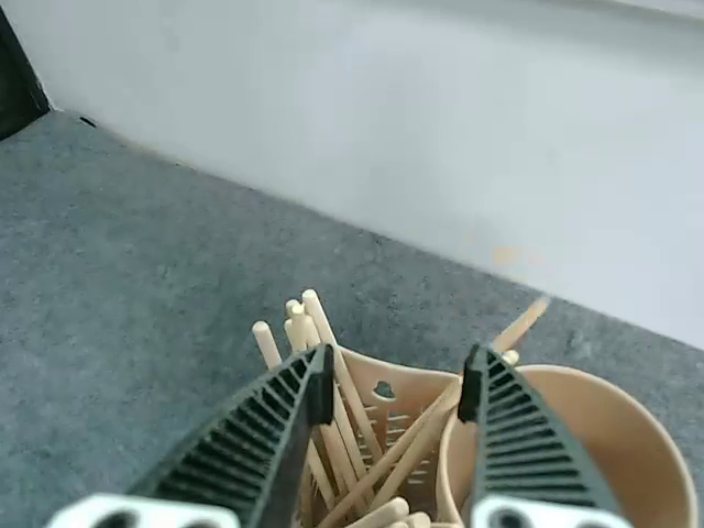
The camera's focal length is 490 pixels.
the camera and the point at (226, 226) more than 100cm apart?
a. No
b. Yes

a. No

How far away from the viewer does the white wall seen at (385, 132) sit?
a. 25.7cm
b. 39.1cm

b. 39.1cm

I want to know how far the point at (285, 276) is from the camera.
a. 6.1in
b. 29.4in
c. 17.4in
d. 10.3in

c. 17.4in

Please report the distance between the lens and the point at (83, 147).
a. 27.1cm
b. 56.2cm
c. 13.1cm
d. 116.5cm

b. 56.2cm

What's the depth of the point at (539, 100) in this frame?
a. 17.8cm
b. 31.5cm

b. 31.5cm

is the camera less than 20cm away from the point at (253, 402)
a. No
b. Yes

b. Yes

